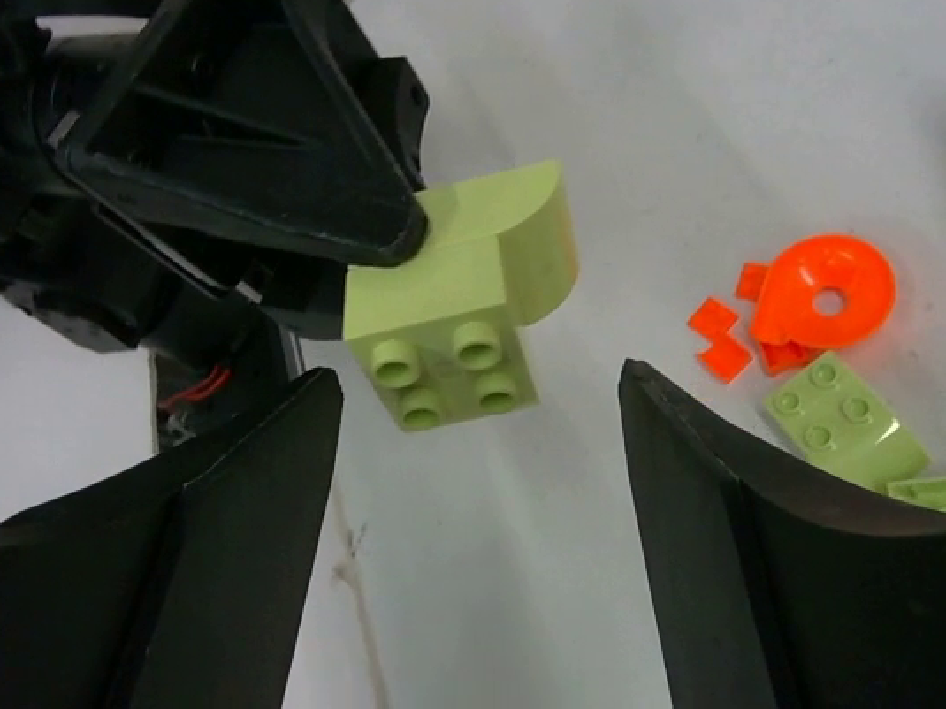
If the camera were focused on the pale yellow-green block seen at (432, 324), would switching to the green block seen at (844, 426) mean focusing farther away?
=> Yes.
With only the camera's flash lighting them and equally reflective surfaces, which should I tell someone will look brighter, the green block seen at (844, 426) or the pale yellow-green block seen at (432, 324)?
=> The pale yellow-green block.
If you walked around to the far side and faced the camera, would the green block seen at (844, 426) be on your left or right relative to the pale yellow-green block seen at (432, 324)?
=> Left.
